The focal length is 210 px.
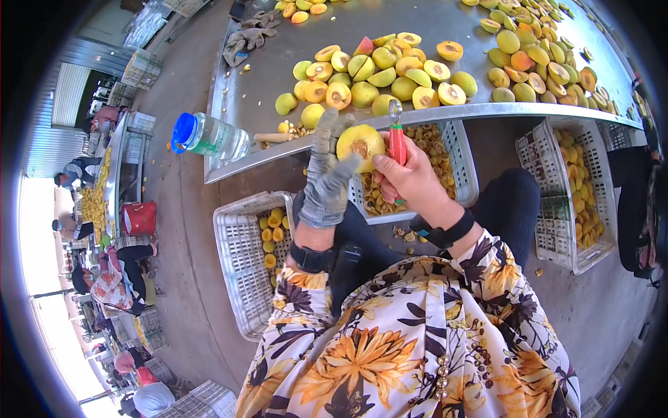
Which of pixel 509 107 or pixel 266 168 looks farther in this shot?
pixel 266 168

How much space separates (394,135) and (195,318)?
1663mm

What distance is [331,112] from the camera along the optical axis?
253mm

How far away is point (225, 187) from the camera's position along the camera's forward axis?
3.367 ft

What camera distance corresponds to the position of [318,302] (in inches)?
12.58

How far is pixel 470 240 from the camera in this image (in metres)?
0.248

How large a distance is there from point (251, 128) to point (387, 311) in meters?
0.534

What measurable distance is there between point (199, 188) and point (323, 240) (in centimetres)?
118.0

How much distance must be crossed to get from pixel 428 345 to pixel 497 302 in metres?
0.146

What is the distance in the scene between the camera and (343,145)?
0.280m

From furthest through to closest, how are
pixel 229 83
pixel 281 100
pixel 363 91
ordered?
pixel 229 83, pixel 281 100, pixel 363 91

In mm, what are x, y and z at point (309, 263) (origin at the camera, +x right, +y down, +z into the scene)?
(-49, 67, 293)

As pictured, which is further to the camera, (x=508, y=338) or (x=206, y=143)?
(x=206, y=143)

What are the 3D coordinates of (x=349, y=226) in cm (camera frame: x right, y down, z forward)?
(1.2, 2.3, 46.7)

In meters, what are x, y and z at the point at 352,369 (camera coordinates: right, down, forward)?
(0.008, 0.146, 0.166)

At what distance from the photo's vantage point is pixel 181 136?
1.042 feet

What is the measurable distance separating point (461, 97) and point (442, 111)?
7.2 cm

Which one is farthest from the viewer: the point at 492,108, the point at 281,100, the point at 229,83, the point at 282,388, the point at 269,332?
the point at 229,83

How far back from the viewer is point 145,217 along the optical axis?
1.201 metres

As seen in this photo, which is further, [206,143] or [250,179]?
[250,179]

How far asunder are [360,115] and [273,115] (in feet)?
0.739

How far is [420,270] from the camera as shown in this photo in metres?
0.347

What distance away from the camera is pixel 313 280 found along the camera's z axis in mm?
305
